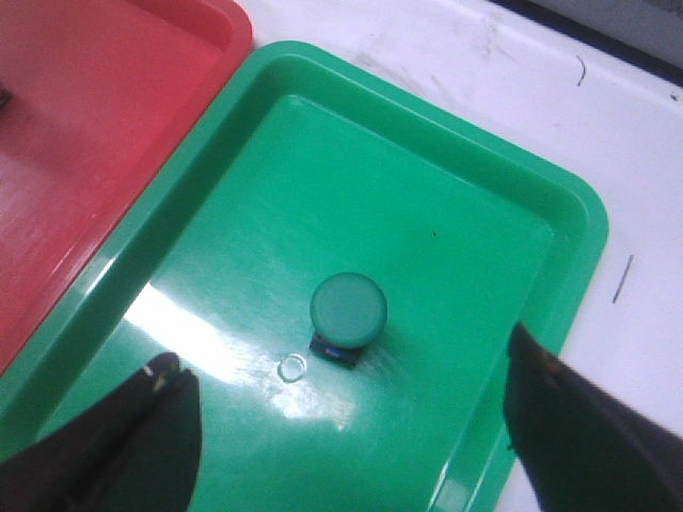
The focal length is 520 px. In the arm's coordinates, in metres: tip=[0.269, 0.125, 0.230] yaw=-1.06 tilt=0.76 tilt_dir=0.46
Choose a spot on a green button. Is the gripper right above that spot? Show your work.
Green button: at (348, 316)
Going straight down, the gripper lands at: (336, 436)
Offset right in the image ≈ 0.006 m
Offset up in the image ≈ 0.051 m
Image right, in the arm's axes = (cos(yaw), sin(yaw)) = (cos(-1.06), sin(-1.06)) = (0.489, -0.872)
Image up, in the arm's axes = (-sin(yaw), cos(yaw)) = (0.872, 0.489)
Move = offset right × image right + offset up × image up = 0.006 × (0.489, -0.872) + 0.051 × (0.872, 0.489) = (0.047, 0.020) m
Goal = tip + move = (0.269, 0.125) + (0.047, 0.020) = (0.316, 0.145) m
Distance to move = √(0.047² + 0.020²) = 0.051 m
Lined up (within 0.02 m)? 0.051 ≥ 0.02, so no
